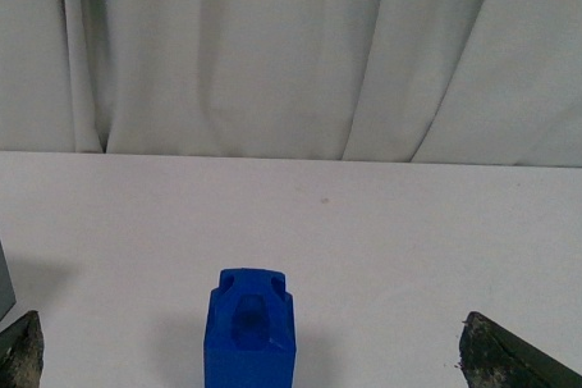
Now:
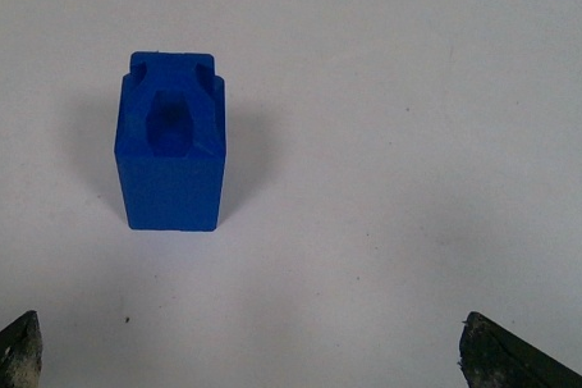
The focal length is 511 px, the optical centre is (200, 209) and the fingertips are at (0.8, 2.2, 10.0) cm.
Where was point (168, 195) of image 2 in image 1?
out of view
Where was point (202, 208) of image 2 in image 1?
out of view
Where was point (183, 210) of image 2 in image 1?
out of view
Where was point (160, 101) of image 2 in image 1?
[243, 305]
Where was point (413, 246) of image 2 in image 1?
out of view
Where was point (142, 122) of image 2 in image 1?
[228, 319]
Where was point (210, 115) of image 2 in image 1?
[284, 315]
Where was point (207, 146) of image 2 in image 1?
[281, 342]
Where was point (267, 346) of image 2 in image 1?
out of view
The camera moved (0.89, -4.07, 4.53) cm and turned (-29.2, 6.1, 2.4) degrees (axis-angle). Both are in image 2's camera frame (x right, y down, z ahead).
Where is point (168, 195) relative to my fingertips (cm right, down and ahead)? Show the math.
Same point in image 1: out of view, so can't triangulate
Depth ~ 23.2 cm
Right of the camera = (x - centre x) * depth / focal length = (168 - 200) * 23.2 / 511 = -1.5 cm
Down from the camera = (y - centre y) * depth / focal length = (195 - 209) * 23.2 / 511 = -0.6 cm
From the fingertips = (right, down, depth) - fingertips = (-1.5, -0.6, 23.2) - (0.8, 2.2, 10.0) = (-2.3, -2.8, 13.2) cm
Would closing now pinch that exact spot? no
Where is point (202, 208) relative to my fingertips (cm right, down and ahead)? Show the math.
Same point in image 1: out of view, so can't triangulate
Depth ~ 24.1 cm
Right of the camera = (x - centre x) * depth / focal length = (202 - 200) * 24.1 / 511 = 0.1 cm
Down from the camera = (y - centre y) * depth / focal length = (208 - 209) * 24.1 / 511 = 0.0 cm
From the fingertips = (right, down, depth) - fingertips = (0.1, 0.0, 24.1) - (0.8, 2.2, 10.0) = (-0.7, -2.2, 14.1) cm
Would closing now pinch that exact spot? no
